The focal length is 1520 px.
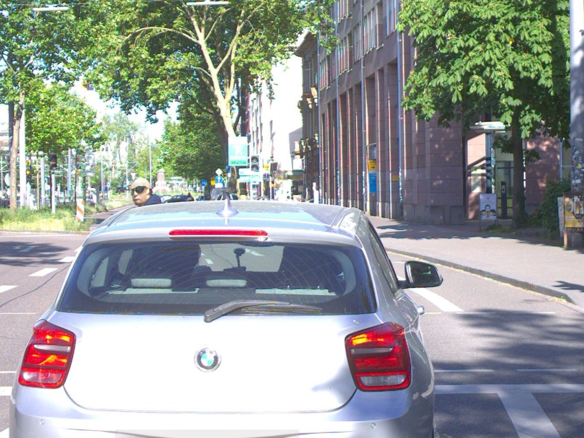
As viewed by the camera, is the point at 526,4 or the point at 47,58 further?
the point at 47,58

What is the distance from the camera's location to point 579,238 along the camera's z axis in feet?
113

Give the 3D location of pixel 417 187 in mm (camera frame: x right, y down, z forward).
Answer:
(5486, -1346, 66576)

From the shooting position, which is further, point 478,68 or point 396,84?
point 396,84

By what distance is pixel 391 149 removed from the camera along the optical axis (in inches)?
2985

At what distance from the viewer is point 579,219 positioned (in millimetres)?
34421

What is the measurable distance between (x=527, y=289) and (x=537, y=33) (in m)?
13.6

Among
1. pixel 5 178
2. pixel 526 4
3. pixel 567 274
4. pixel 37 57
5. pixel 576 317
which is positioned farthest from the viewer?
pixel 37 57

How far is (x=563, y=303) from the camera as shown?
2020cm

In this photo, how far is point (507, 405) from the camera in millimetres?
10478

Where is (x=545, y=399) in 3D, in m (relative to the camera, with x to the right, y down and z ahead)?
(1.82, 1.29, 10.93)

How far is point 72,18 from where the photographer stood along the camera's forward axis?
59.1 metres

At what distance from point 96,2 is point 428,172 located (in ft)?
50.7

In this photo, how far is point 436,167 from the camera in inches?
2460

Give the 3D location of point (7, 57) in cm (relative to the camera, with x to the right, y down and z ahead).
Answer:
(-1148, -650, 6161)

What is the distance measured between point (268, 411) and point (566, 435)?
358 cm

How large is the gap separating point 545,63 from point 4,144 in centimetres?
2735

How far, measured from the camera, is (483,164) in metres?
66.3

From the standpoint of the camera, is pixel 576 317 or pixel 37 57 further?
pixel 37 57

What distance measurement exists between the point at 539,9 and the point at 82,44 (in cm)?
3256

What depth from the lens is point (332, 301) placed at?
20.6ft

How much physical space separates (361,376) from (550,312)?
13.3m

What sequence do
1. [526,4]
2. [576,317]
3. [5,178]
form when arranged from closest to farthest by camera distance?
[576,317] → [526,4] → [5,178]
